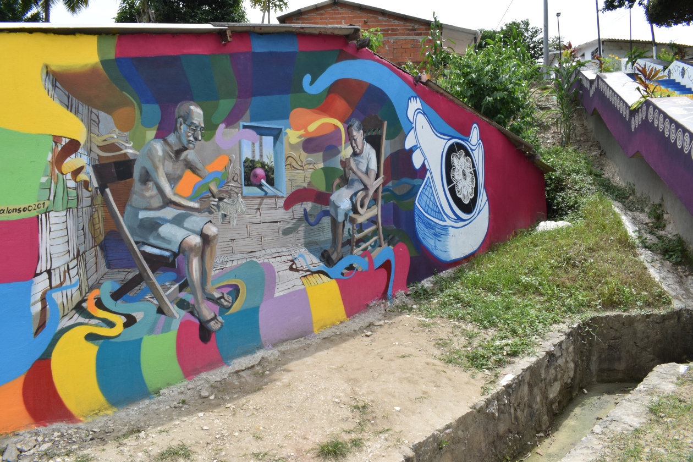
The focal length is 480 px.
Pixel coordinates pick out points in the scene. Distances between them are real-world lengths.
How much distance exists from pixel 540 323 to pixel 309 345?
8.11 feet

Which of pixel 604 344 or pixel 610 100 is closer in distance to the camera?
pixel 604 344

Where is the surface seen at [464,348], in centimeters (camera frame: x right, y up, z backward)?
(114, -114, -462)

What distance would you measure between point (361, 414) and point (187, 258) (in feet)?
5.83

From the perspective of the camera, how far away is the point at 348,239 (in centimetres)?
507

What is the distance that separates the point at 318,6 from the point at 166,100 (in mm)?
9818

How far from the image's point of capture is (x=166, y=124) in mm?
3607

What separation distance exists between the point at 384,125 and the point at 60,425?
410 centimetres

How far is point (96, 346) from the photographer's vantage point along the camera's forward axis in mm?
3275

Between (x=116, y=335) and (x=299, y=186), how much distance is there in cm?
205

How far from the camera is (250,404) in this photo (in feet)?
11.7

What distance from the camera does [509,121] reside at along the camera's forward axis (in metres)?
9.10

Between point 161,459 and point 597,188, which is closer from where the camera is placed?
point 161,459

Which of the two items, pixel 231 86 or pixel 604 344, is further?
pixel 604 344

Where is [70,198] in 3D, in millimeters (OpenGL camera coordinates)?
(-1844, 215, -3186)

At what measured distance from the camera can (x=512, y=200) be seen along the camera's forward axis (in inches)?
314

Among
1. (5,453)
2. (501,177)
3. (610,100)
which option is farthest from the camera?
(610,100)

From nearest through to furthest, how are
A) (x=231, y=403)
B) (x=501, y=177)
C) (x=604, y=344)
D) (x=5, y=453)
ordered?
1. (x=5, y=453)
2. (x=231, y=403)
3. (x=604, y=344)
4. (x=501, y=177)

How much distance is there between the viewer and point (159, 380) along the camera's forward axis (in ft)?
11.8

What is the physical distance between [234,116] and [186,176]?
684mm

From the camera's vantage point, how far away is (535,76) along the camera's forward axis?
35.9 feet

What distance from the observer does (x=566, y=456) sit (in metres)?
3.42

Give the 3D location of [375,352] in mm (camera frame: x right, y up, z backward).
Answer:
(272, -1150, -4496)
